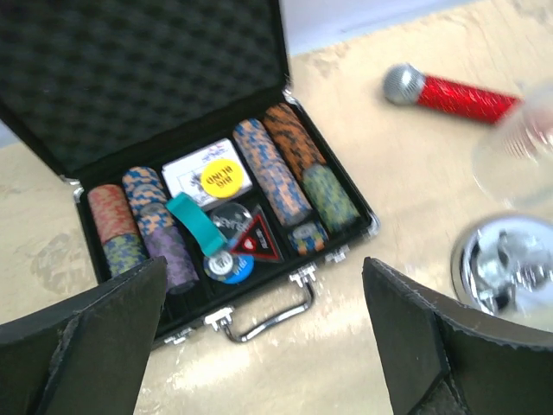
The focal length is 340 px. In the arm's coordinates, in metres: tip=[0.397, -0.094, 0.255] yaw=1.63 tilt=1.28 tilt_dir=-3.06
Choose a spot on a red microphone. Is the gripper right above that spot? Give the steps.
Red microphone: pixel (408, 86)
Going straight down, the gripper lands at: (284, 326)
Gap right in the image: about 0.163 m
Gap up in the image: about 0.287 m
Image right, in the arm's axes = (cos(yaw), sin(yaw)) = (cos(1.63), sin(1.63)) = (-0.059, 0.998)
Image up, in the arm's axes = (-sin(yaw), cos(yaw)) = (-0.998, -0.059)
Move = gap right * image right + gap up * image up = 0.163 * (-0.059, 0.998) + 0.287 * (-0.998, -0.059) = (-0.296, 0.146) m
Goal = tip + move = (0.397, -0.094) + (-0.296, 0.146) = (0.101, 0.052) m
Distance to move = sqrt((-0.296)^2 + 0.146^2) = 0.330 m
Lined up (within 0.02 m)? 0.330 >= 0.02, so no
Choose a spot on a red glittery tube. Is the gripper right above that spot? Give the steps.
Red glittery tube: pixel (450, 97)
Going straight down, the gripper lands at: (284, 326)
Gap right in the image: about 0.219 m
Gap up in the image: about 0.275 m
Image right, in the arm's axes = (cos(yaw), sin(yaw)) = (cos(1.63), sin(1.63)) = (-0.059, 0.998)
Image up, in the arm's axes = (-sin(yaw), cos(yaw)) = (-0.998, -0.059)
Move = gap right * image right + gap up * image up = 0.219 * (-0.059, 0.998) + 0.275 * (-0.998, -0.059) = (-0.287, 0.202) m
Goal = tip + move = (0.397, -0.094) + (-0.287, 0.202) = (0.110, 0.108) m
Distance to move = sqrt((-0.287)^2 + 0.202^2) = 0.351 m
Lined up (within 0.02 m)? 0.351 >= 0.02, so no
